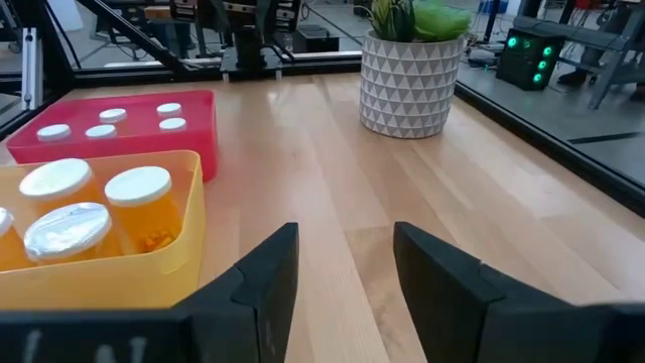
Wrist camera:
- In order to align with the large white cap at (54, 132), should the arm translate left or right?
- Left.
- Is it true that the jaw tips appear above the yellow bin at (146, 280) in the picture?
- Yes.
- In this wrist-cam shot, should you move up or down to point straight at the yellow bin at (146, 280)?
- Down.
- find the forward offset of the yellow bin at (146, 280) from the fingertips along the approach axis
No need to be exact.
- Approximately 0.07m.
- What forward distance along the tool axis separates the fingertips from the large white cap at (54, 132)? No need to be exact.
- Approximately 0.22m.
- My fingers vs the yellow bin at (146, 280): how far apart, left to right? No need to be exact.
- 0.12m to the left.
